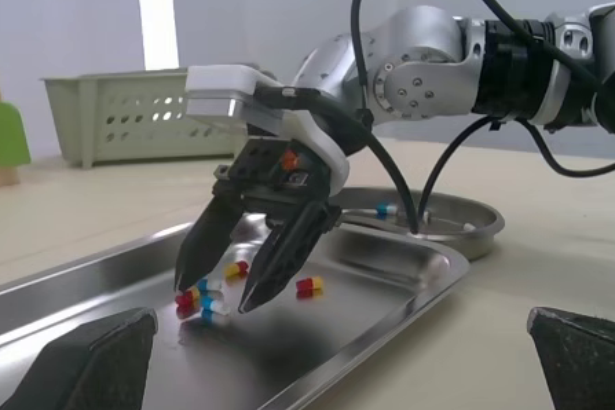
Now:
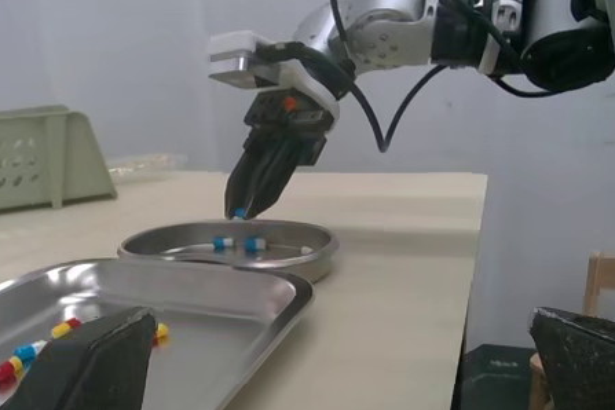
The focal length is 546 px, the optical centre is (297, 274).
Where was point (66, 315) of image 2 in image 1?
[237, 258]
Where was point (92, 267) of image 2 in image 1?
[264, 217]
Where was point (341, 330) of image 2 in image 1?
[490, 312]
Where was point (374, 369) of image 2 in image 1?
[517, 355]
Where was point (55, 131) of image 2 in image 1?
hidden
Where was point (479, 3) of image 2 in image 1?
moved
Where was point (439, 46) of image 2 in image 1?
moved
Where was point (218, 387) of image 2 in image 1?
[360, 344]
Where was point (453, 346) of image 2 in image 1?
hidden
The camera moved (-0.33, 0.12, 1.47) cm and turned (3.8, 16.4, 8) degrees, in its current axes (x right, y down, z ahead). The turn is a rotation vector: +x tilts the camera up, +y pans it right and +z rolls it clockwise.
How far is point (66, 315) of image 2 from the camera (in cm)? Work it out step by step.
Match in image 1: (237, 258)
Lens distortion: small
Without the rotation = (237, 258) rotated by (-3.8, -16.4, -8) degrees = (70, 315)
Disparity in x = 70 − 66 = 4 px, too small to triangulate
Depth ≈ 35.2 cm
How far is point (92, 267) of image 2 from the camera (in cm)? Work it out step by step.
Match in image 1: (264, 217)
Lens distortion: small
Without the rotation = (264, 217) rotated by (-3.8, -16.4, -8) degrees = (95, 268)
Disparity in x = 95 − 92 = 3 px, too small to triangulate
Depth ≈ 37.5 cm
